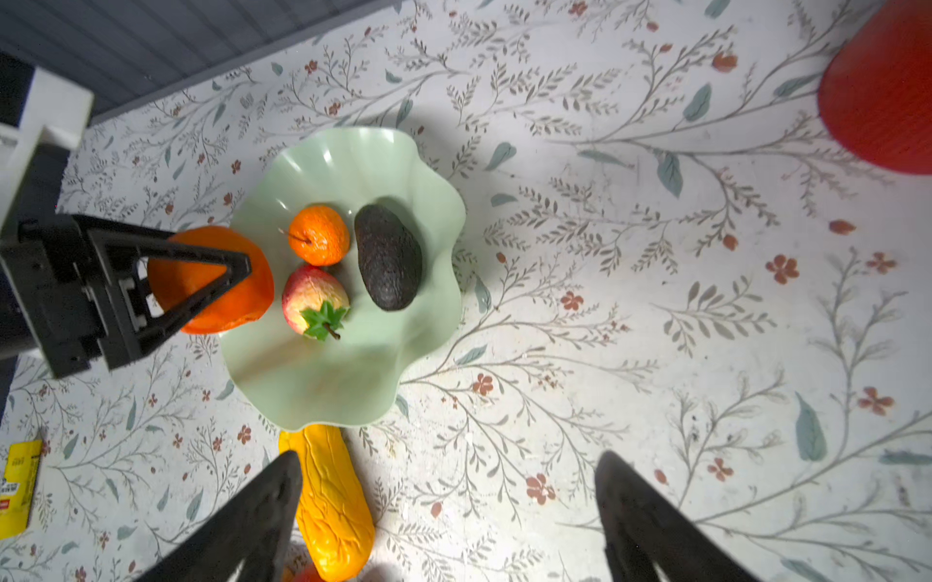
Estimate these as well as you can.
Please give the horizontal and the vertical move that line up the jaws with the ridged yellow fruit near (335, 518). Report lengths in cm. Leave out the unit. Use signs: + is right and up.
-8.0, -15.5
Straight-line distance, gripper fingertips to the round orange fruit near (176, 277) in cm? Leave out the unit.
22.8
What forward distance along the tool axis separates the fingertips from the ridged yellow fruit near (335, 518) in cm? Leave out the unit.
7.6
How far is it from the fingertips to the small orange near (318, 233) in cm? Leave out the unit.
23.5
